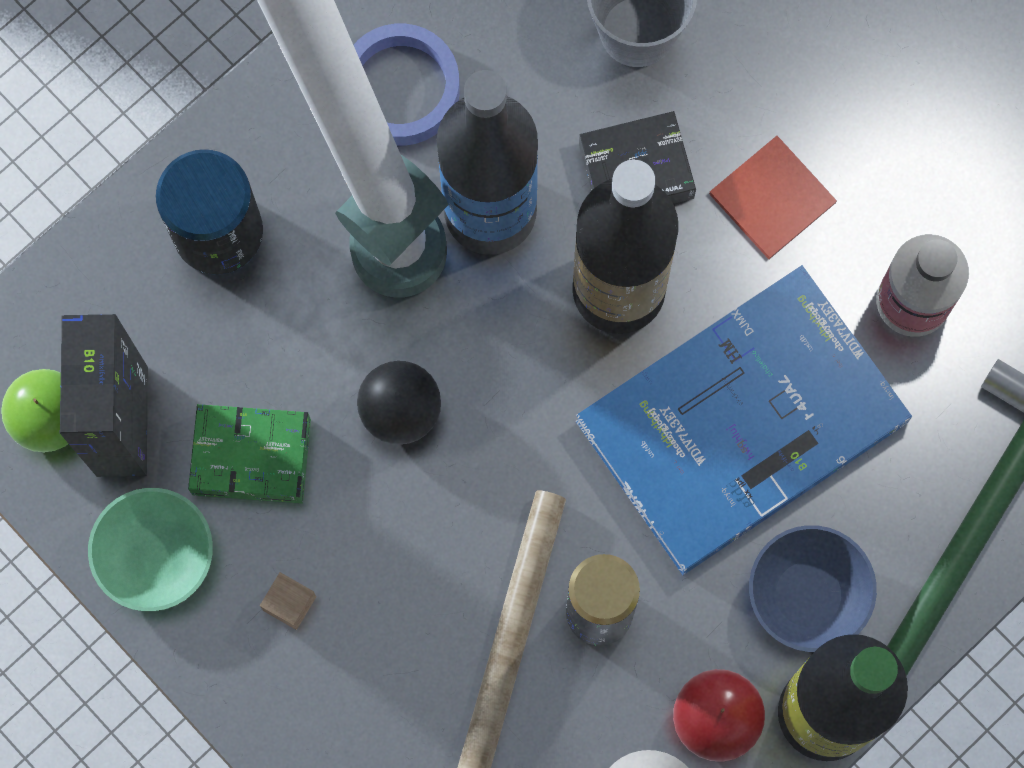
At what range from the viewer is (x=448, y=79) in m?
2.181

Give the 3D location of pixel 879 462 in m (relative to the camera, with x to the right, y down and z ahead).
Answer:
(0.294, 0.063, 2.134)

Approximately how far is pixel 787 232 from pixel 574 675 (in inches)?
15.75

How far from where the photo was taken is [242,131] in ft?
7.208

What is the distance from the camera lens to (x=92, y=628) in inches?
112.38

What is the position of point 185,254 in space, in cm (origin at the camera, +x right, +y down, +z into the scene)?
(-26.1, -10.4, 213.1)

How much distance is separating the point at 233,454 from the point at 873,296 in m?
0.532

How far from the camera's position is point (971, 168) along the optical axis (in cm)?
218.7

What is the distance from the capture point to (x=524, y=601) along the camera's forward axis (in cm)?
208.5

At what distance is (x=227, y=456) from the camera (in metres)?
2.108

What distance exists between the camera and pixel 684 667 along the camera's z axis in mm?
2099

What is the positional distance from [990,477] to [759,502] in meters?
0.186

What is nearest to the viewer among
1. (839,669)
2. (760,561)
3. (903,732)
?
(839,669)

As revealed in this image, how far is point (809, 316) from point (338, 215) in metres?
0.389

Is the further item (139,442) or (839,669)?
(139,442)

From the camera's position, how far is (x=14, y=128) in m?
2.978

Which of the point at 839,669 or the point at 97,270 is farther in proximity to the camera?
the point at 97,270
